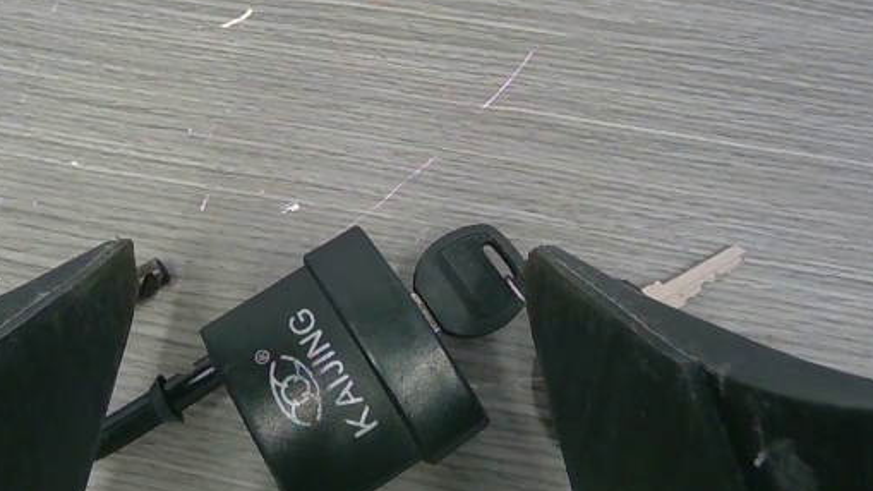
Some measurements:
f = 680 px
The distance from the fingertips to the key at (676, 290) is 10cm.
